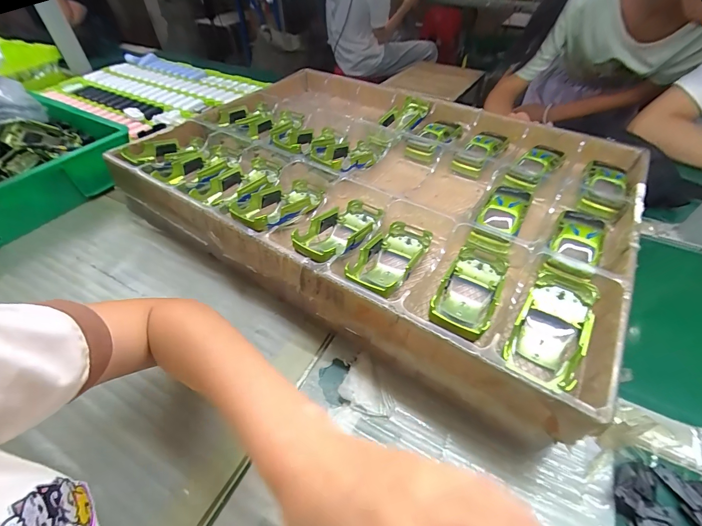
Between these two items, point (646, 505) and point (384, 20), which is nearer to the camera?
point (646, 505)

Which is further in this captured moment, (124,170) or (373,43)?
(373,43)

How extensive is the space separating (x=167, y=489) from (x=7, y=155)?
24.91 inches

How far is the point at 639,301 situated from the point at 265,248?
2.069 ft

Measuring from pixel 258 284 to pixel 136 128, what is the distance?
0.57m

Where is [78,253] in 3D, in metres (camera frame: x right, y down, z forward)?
(-0.388, -0.013, 0.463)

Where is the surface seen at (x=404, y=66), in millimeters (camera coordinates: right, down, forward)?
(324, -1194, 1975)

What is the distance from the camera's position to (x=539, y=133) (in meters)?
0.52

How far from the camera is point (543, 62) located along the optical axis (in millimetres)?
700

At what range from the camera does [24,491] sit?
175 mm

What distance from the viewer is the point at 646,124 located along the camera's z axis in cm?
66.0

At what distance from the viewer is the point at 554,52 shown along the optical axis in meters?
0.69

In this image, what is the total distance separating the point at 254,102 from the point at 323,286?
0.50 meters

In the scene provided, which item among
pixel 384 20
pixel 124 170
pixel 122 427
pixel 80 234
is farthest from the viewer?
pixel 384 20

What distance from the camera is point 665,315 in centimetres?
50.8

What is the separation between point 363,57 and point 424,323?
6.556ft

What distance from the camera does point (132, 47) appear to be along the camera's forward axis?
3.948 ft

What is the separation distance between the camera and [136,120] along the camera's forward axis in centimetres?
72.5

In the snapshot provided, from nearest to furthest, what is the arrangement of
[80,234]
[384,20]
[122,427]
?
[122,427], [80,234], [384,20]

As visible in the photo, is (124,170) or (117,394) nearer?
(117,394)

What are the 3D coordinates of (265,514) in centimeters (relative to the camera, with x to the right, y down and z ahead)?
(-6.9, 20.1, 25.9)

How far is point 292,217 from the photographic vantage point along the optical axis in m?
0.41

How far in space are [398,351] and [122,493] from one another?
25.9 cm
